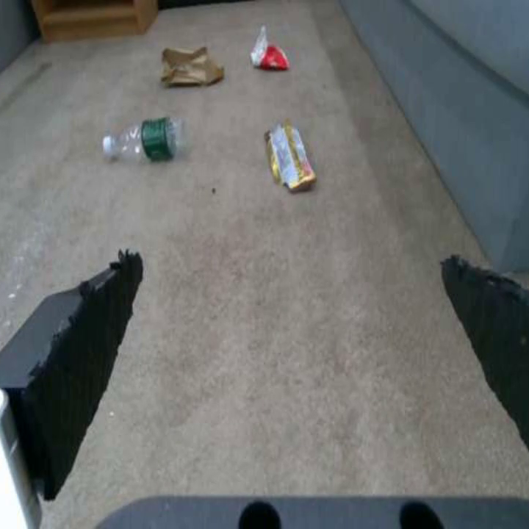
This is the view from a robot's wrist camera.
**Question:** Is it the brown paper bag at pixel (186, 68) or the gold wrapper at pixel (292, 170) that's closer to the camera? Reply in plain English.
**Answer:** The brown paper bag at pixel (186, 68) and the gold wrapper at pixel (292, 170) differ in depth, and the closer of them is the gold wrapper.

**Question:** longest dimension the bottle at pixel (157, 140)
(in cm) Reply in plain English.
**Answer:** The length of the bottle at pixel (157, 140) is about 17.2 centimetres.

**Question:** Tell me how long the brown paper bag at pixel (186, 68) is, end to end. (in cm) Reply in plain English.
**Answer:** The actual length of the brown paper bag at pixel (186, 68) is close to 15.9 centimetres.

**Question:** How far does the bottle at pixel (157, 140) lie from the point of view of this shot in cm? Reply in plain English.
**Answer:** The depth of the bottle at pixel (157, 140) is 74.0 centimetres.

